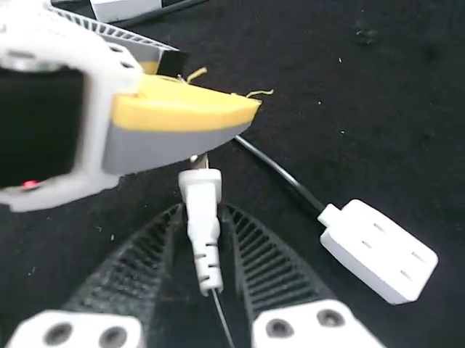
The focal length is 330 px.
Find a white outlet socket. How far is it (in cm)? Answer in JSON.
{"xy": [378, 249], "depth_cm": 15.8}
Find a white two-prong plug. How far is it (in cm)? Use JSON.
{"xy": [202, 217], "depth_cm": 11.5}
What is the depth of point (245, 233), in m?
0.111
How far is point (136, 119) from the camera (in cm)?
8.0
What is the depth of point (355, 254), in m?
0.159
